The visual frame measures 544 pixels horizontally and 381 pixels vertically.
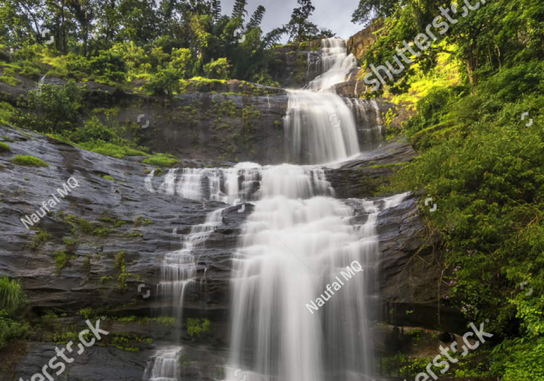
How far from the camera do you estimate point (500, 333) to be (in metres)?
9.40

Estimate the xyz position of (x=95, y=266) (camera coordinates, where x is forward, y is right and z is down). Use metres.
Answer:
(10.07, -4.87, 2.09)

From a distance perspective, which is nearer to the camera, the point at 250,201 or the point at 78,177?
the point at 78,177

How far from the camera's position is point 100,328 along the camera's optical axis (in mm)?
9134

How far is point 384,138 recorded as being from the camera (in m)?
24.9

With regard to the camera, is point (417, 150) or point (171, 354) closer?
point (171, 354)

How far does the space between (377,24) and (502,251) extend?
33.3 metres

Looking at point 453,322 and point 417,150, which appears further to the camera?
point 417,150

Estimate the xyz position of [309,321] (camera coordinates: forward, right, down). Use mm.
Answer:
(10321, 982, 3552)

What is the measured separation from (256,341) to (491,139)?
7862 millimetres

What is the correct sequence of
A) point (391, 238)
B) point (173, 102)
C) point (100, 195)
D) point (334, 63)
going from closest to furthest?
point (391, 238)
point (100, 195)
point (173, 102)
point (334, 63)

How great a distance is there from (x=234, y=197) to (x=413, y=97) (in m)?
15.2

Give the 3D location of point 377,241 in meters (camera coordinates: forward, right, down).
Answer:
(11.11, 2.92, 1.48)

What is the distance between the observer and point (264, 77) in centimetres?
3908

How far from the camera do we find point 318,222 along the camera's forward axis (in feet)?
42.7

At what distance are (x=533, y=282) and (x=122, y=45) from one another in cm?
3285

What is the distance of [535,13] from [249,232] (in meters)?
12.0

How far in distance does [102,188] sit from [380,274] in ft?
32.9

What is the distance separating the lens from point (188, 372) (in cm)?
873

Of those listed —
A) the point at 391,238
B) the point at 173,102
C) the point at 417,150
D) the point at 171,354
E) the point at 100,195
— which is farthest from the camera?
the point at 173,102

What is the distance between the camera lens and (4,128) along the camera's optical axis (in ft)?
49.8

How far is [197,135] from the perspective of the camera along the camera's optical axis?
25.4 m

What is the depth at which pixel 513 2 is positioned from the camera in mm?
15339
